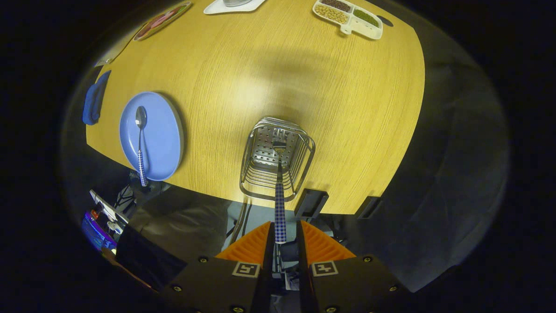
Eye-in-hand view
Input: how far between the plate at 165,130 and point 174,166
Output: About 0.088 m.
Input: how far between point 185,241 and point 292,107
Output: About 0.452 m.
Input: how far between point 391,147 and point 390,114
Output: About 0.086 m.
